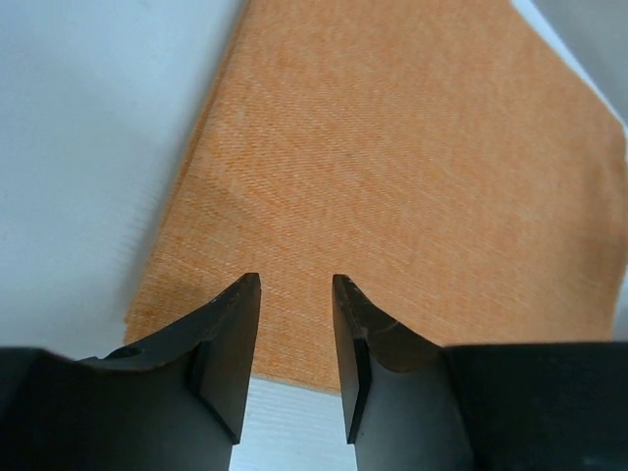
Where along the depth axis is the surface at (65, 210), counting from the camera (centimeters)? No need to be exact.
Roughly 17 cm.
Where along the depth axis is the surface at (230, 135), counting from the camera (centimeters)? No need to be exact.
Roughly 19 cm.
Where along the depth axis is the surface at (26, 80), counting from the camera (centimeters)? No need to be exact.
Roughly 16 cm.
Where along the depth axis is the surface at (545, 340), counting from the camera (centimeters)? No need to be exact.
Roughly 35 cm.
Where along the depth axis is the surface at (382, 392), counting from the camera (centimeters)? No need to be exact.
Roughly 6 cm.
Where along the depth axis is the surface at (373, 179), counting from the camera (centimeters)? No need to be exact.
Roughly 26 cm.
